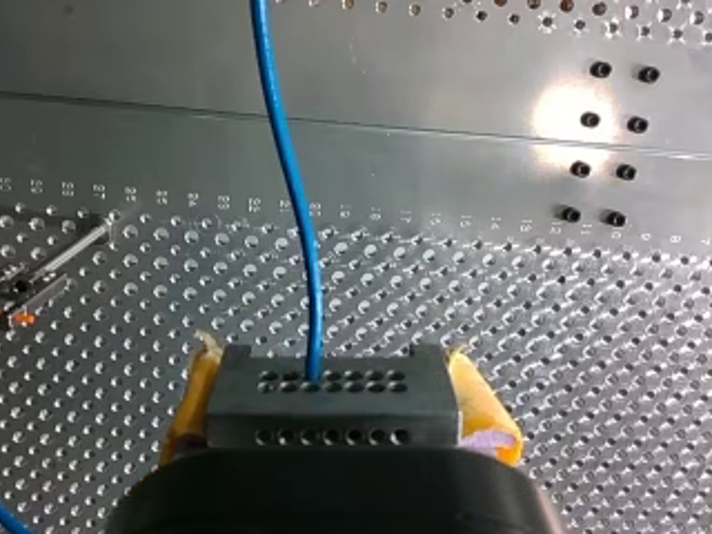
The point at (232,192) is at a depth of 43.3 cm.
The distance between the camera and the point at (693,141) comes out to 44.1 cm.
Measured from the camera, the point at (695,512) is 52.5 cm away.
